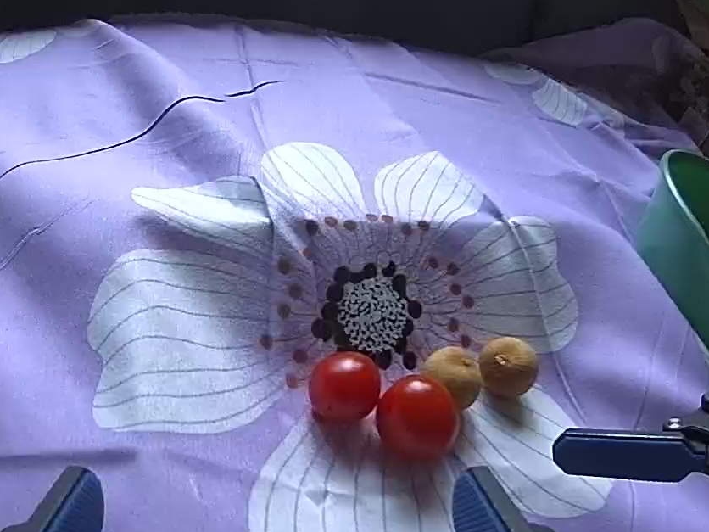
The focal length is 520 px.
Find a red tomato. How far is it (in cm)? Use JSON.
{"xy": [418, 415], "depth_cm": 17.7}
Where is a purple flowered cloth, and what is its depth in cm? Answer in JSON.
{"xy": [97, 246], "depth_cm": 19.4}
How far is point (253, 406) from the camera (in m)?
0.187
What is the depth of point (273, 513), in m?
0.159
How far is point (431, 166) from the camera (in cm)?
28.3
